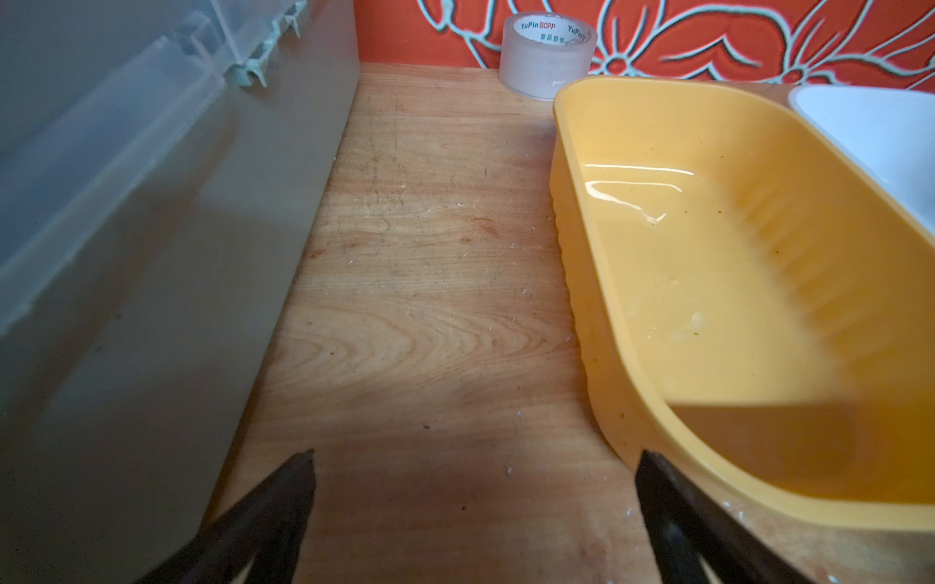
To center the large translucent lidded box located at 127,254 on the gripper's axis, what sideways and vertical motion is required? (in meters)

Left: 0.089 meters, up: 0.056 meters

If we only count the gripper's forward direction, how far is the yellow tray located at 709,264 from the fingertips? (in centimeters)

About 13.7 centimeters

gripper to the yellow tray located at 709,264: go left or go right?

Right

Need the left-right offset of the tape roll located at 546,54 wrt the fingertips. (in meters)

Right: 0.071 meters

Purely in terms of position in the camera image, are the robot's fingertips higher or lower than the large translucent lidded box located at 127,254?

Lower

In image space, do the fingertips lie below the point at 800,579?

No

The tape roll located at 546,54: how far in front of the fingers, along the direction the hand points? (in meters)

About 0.312 meters

